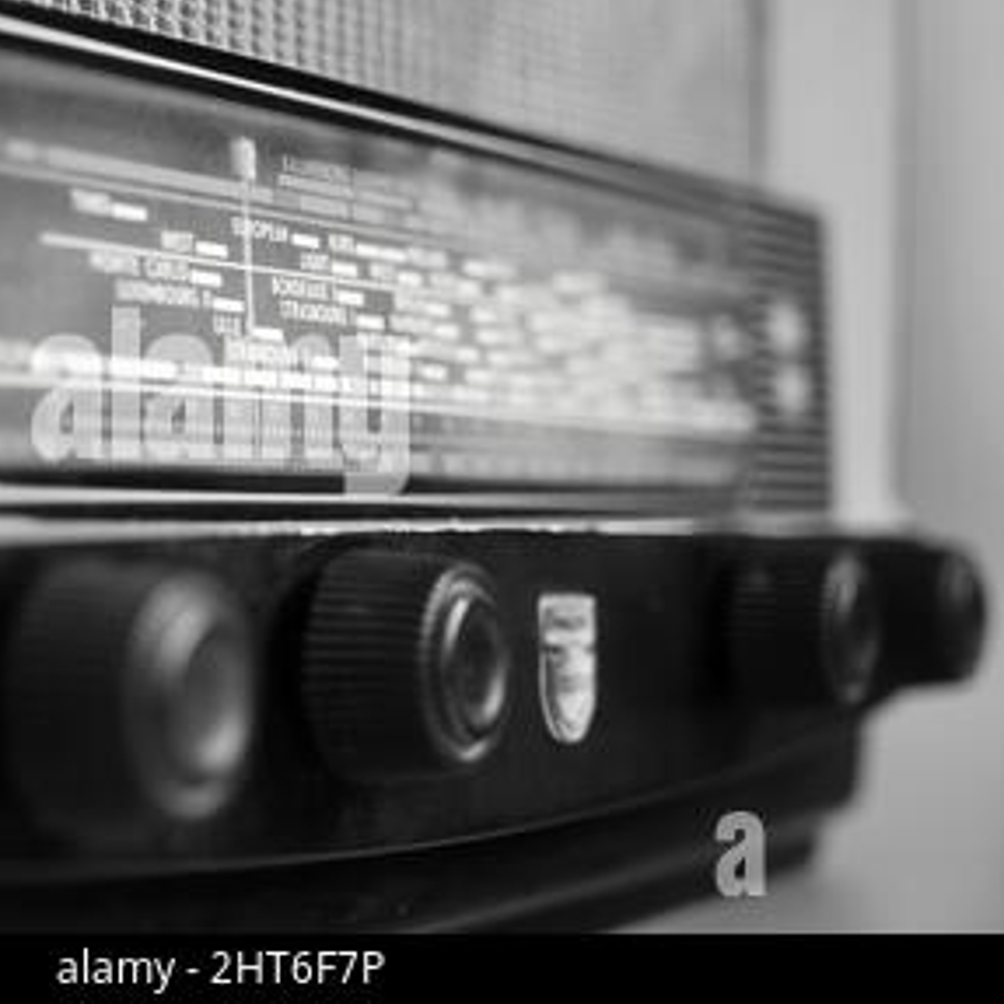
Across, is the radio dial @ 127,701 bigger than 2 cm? yes
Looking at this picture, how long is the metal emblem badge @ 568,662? ~2.4 cm
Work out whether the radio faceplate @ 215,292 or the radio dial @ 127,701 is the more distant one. the radio faceplate
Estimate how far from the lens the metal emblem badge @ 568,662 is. ~50.7 cm
